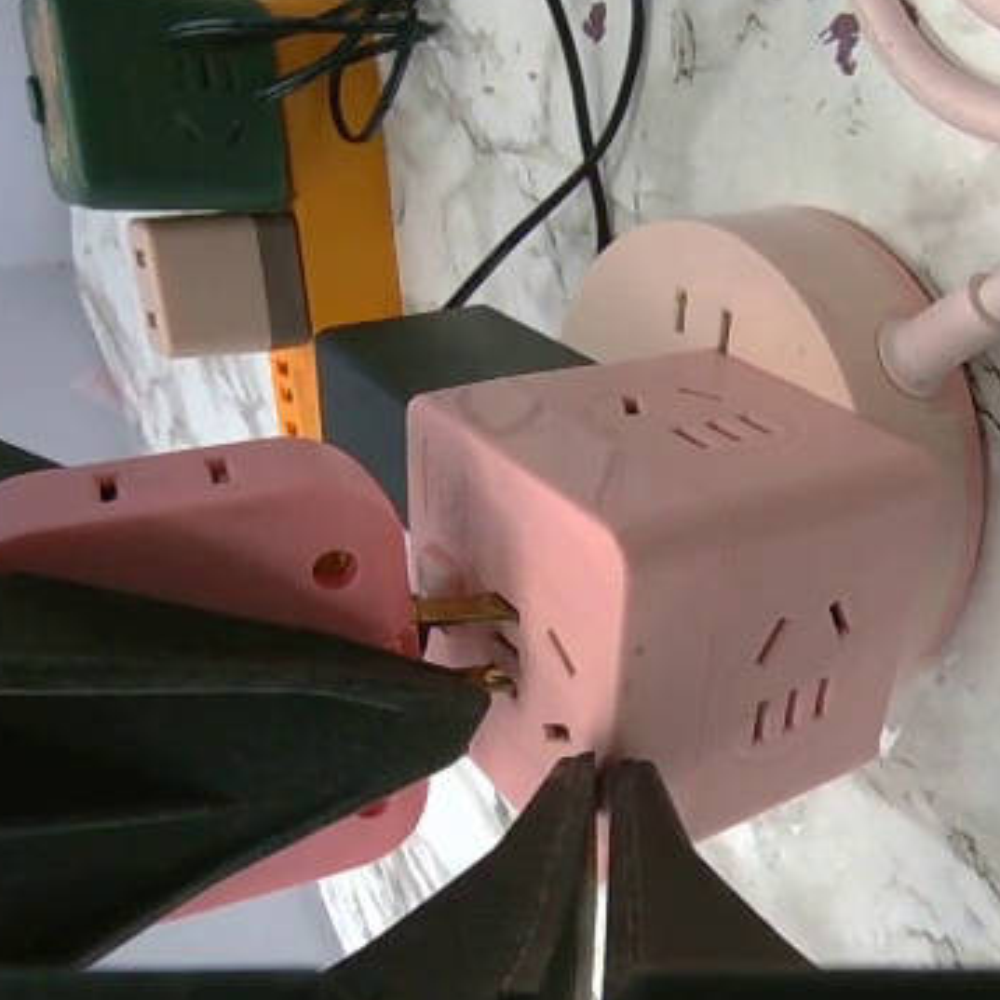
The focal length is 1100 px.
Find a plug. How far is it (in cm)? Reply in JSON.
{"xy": [696, 534], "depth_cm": 13.8}
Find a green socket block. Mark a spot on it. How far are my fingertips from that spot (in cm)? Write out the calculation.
Where the fingertips would meet: pixel (610, 786), depth ≈ 14.9 cm
Green socket block: pixel (157, 124), depth ≈ 29.8 cm
Forward = object depth − fingertip depth = 29.8 − 14.9 = 14.9 cm
Right of the fingertips ≈ -13.1 cm
Down from the fingertips ≈ -16.3 cm
Straight-line distance = √(forward² + right² + down²) = √(14.9² + (-13.1)² + (-16.3)²) = 25.7 cm
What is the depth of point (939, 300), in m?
0.172
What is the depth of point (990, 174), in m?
0.176
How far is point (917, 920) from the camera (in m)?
0.237
